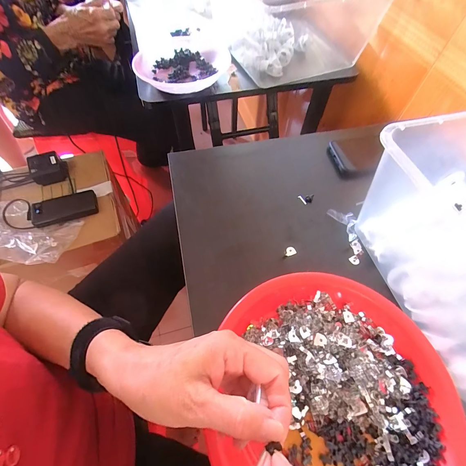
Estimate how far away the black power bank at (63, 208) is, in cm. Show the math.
Edge pixels: (28, 218), (97, 201)
Actual span ≈ 18.6 cm
Apparent span = √((97 − 28)² + (218 − 201)²) = 71 px
Focal length ≈ 260 px
Depth = focal length × actual span ÷ apparent span = 260 × 18.6 ÷ 71 = 68.1 cm
